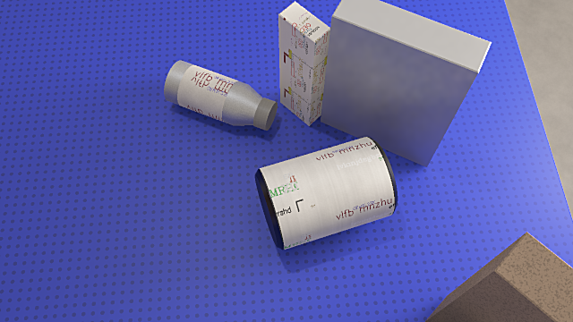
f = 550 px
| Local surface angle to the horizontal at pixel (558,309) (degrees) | 0 |
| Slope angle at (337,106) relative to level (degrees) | 90 |
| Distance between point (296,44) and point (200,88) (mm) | 119 |
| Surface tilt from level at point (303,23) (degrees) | 0 |
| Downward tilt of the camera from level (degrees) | 64 |
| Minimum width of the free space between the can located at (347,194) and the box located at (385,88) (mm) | 21 |
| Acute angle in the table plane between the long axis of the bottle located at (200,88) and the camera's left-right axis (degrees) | 23 |
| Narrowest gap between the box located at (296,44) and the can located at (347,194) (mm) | 50 |
